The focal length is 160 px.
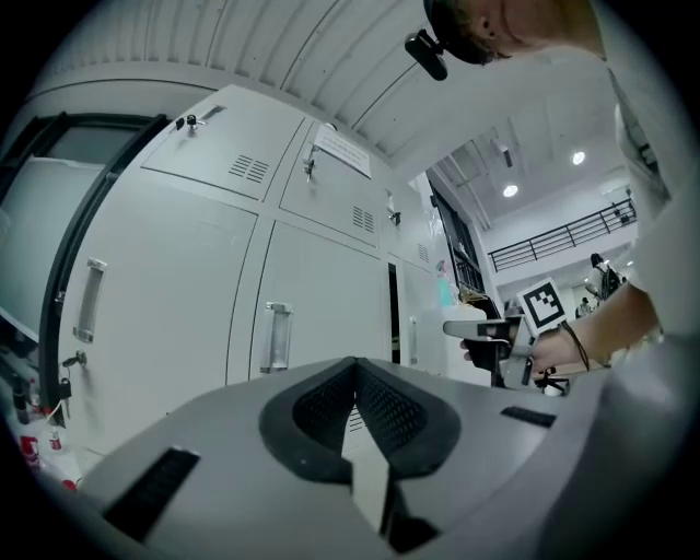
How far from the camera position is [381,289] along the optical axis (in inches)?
15.29

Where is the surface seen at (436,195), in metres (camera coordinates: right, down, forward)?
(2.206, -2.221, 3.786)

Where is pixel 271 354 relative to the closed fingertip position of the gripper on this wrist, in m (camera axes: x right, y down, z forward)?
(-0.126, 0.057, 0.105)

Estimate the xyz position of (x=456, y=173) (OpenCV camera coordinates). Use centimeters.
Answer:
(270.1, -277.5, 344.3)

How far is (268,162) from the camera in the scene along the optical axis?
0.287 meters

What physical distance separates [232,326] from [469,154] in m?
5.426

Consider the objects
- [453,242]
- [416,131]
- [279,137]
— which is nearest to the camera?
[279,137]

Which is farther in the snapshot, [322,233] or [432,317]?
[432,317]

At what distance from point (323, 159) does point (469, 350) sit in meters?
0.560

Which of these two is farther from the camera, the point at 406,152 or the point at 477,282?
the point at 477,282

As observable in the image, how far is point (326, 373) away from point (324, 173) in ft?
1.451

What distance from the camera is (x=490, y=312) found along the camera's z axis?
75.56 inches

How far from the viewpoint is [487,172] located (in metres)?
3.393

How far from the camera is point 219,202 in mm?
214

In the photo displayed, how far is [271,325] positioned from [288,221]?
18.6 centimetres

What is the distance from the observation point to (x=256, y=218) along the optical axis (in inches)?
9.82

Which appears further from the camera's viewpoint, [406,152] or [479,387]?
[406,152]

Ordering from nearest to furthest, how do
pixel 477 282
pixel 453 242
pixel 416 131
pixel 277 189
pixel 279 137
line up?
pixel 277 189
pixel 279 137
pixel 416 131
pixel 453 242
pixel 477 282

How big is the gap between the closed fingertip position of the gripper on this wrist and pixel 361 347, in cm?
21.8

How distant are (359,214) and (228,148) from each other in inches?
13.38

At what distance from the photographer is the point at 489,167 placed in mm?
3246

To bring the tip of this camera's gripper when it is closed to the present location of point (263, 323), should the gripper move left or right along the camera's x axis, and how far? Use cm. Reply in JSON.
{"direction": "left", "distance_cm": 13.9}

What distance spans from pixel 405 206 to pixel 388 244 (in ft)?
0.846

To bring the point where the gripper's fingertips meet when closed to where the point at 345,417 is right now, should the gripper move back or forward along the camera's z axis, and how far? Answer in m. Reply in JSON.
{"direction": "back", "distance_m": 0.021}

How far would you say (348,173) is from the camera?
0.437 m

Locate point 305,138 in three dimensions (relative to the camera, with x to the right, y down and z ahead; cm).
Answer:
(-13.3, -40.0, 37.3)

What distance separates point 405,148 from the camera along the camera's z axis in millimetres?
1303
